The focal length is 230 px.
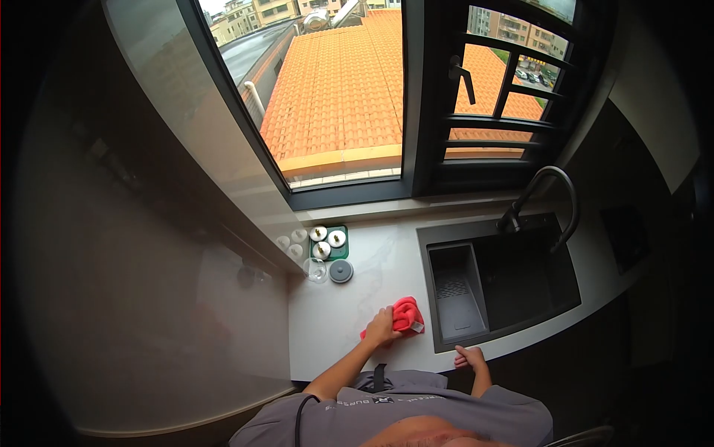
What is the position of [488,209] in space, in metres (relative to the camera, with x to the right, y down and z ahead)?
(0.536, -0.074, 0.850)

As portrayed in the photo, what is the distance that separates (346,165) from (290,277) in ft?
12.48

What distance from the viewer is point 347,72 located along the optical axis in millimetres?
5618

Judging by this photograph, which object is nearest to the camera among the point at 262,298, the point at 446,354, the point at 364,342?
the point at 364,342

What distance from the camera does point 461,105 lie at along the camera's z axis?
446.3 centimetres

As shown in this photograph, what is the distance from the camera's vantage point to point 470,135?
3945 mm

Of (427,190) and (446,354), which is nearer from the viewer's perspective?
(446,354)

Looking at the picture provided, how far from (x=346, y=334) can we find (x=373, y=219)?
0.44 m

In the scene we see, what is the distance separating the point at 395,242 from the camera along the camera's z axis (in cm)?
85.7

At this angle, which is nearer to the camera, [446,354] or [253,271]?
[446,354]

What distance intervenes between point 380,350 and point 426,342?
0.520ft

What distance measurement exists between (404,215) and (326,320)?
0.49m

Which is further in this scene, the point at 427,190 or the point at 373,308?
the point at 427,190

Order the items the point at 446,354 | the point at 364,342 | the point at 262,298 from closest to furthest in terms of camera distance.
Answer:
the point at 364,342 < the point at 446,354 < the point at 262,298

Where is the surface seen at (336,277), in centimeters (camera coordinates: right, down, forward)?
(-9.0, 17.9, 80.3)

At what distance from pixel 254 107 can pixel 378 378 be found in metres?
7.55

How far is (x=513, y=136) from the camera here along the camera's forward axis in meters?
3.97

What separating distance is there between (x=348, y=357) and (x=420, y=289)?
1.210 feet

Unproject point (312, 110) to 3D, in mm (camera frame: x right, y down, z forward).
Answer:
(-1127, -2697, 4705)

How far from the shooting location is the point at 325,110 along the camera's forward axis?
4749mm

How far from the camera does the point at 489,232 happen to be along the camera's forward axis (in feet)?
2.83

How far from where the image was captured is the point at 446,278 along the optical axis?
36.47 inches

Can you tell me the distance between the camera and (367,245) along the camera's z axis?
2.827ft
